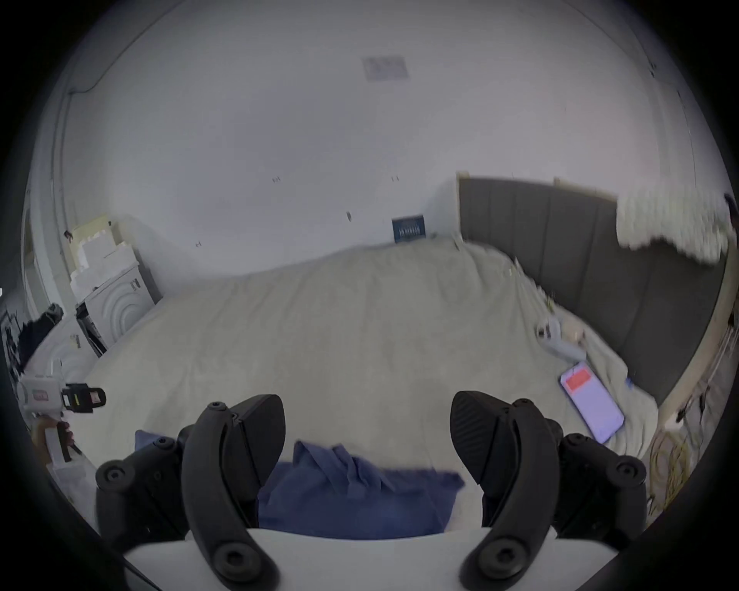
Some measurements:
- Give me the range from the camera to the spot at (477, 169). [cm]
- Approx. 101.1 centimetres.
- Length of the straight line joining the spot at (477, 169) and the spot at (497, 250)? [cm]
- Approx. 65.6 centimetres.
- please estimate depth for the spot at (440, 423)
[cm]
- Approx. 30.7 centimetres.
